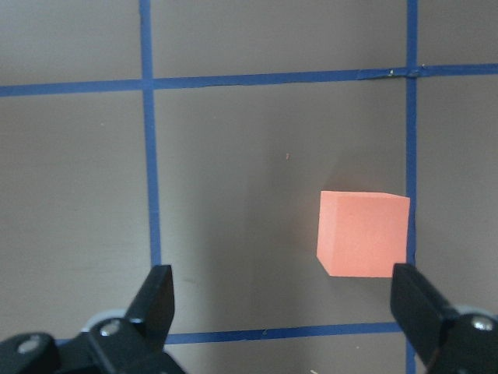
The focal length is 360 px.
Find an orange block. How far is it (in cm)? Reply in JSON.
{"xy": [363, 225], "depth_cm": 28.7}
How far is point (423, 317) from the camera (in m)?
0.116
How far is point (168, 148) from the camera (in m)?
0.339
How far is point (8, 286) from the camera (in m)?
0.342
